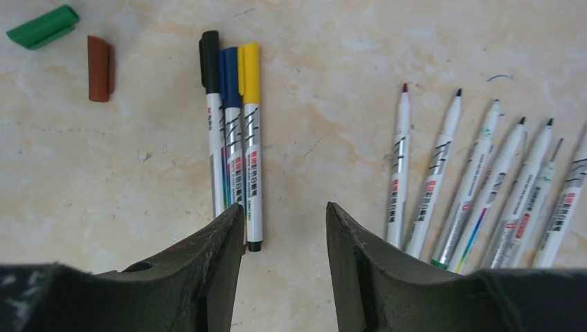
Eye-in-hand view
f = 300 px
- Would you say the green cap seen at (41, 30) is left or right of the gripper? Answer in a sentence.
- The answer is left.
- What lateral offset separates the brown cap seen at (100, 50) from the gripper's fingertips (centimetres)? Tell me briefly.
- Around 12.2 centimeters to the left.
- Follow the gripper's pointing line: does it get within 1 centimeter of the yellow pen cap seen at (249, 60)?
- No.
